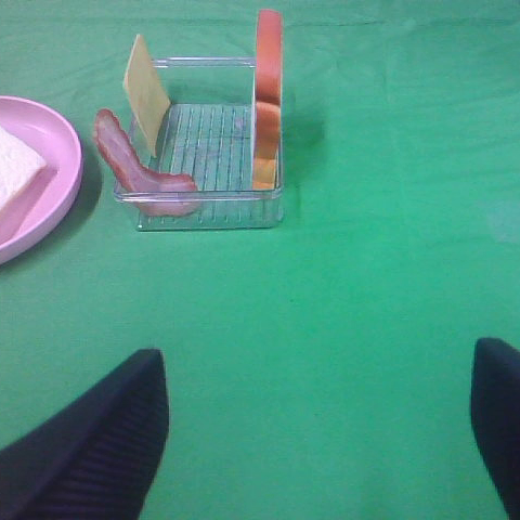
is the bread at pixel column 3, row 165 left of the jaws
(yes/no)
Yes.
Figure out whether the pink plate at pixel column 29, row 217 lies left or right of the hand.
Left.
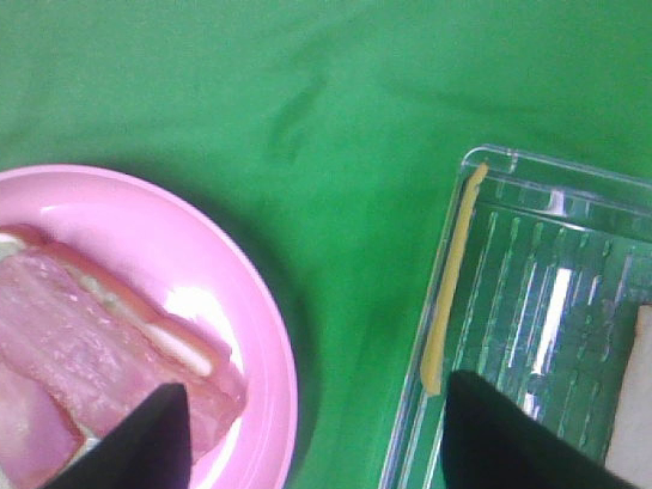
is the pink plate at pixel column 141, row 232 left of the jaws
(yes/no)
Yes.
